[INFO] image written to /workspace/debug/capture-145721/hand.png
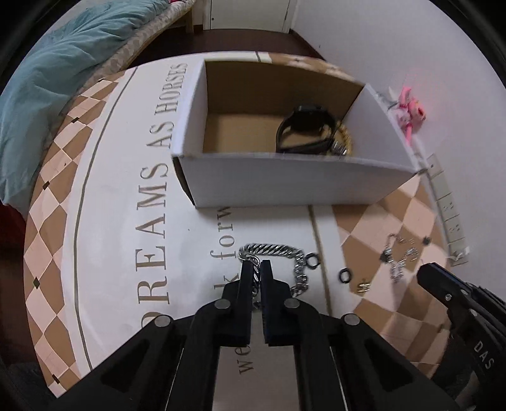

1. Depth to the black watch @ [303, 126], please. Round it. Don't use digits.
seven inches
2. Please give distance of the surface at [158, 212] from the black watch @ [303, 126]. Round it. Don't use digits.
seven inches
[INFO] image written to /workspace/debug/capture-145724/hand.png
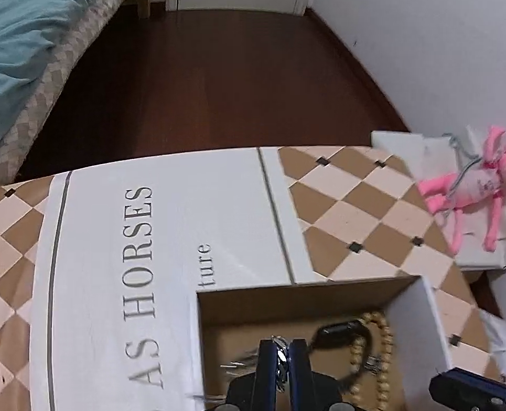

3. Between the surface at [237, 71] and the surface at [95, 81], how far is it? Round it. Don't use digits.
twenty-four inches
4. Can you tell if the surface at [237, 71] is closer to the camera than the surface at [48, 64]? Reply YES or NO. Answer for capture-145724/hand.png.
NO
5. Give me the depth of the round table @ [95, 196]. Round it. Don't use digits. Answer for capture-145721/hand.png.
six inches
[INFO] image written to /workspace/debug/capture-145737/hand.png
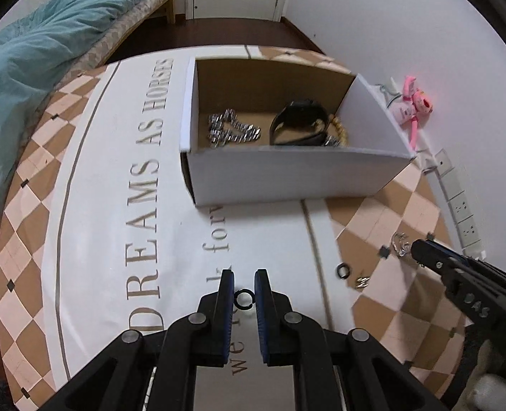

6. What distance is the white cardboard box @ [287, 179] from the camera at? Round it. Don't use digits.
six inches
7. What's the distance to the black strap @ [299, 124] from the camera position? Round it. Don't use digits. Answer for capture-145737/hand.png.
nine inches
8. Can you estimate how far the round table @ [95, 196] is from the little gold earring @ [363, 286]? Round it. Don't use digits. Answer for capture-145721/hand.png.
ten inches
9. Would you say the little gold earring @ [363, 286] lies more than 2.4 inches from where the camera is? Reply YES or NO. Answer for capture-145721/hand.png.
YES
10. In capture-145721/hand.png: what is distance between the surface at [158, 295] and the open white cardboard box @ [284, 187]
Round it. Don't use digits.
five inches
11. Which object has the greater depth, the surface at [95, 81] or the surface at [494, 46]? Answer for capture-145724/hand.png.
the surface at [95, 81]
